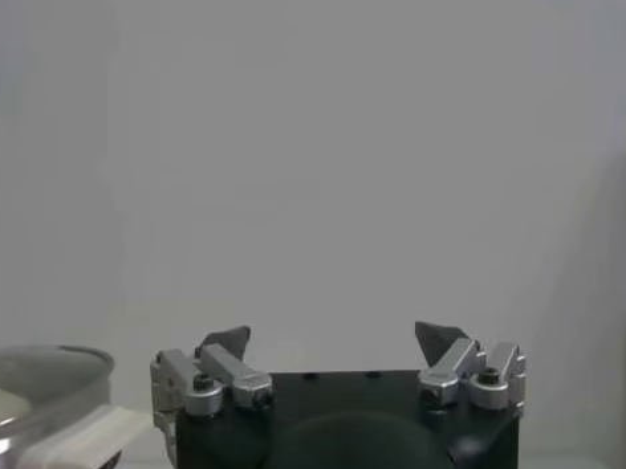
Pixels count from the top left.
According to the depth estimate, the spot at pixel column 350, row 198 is 64.9 centimeters from the camera.
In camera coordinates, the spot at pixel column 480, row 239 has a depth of 63.4 centimeters.
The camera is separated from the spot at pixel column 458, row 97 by 64.0 centimeters.
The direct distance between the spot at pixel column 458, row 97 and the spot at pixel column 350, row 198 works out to 21.7 centimeters.
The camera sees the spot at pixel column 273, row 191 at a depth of 65.8 centimeters.
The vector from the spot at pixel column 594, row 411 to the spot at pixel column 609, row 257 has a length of 22.4 centimeters.
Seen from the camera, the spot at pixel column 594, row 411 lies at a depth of 61.4 centimeters.
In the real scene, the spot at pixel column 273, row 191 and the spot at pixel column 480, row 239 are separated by 31.3 centimeters, point to point.
